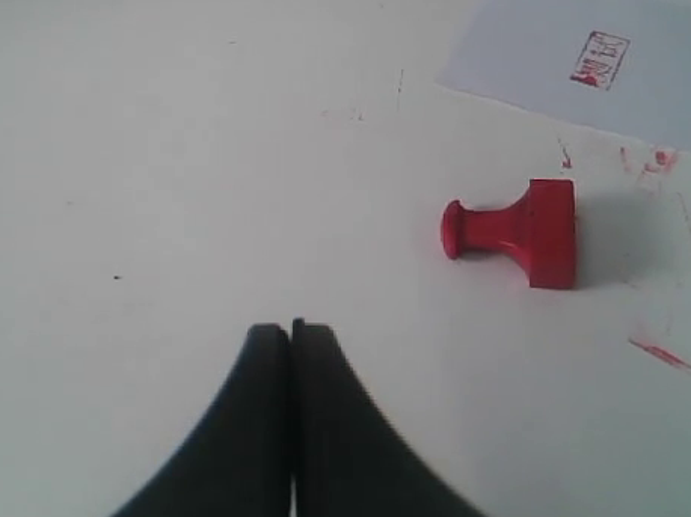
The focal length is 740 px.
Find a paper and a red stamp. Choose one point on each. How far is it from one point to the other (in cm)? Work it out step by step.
Paper: pixel (651, 70), depth ≈ 37.6 cm
Red stamp: pixel (598, 67), depth ≈ 38.0 cm
Offset in the image plane ≈ 2.4 cm
Depth offset = 38.0 - 37.6 = 0.4 cm
Straight-line distance = √(offset in the image plane² + depth offset²) = √(2.4² + 0.4²) = 2.4 cm
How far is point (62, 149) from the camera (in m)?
0.37
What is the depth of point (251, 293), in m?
0.31
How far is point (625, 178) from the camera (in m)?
0.34
